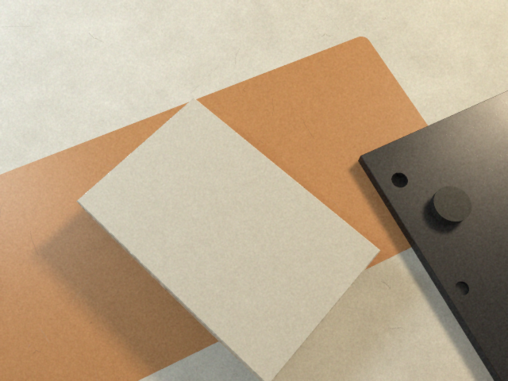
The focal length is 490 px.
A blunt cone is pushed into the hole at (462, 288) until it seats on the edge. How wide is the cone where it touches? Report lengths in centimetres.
1.1 centimetres
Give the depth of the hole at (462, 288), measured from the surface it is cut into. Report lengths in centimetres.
0.4 centimetres
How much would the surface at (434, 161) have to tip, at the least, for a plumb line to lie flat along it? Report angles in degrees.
90 deg
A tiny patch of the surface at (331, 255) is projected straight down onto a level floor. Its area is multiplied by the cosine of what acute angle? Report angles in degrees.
0 deg
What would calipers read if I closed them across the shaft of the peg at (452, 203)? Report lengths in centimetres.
3.1 centimetres
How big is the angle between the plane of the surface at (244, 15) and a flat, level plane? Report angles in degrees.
0 deg
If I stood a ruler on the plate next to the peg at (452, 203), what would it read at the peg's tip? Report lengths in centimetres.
0.8 centimetres
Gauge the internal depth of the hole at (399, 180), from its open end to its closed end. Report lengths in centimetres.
0.8 centimetres
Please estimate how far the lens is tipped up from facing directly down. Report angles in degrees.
22 deg
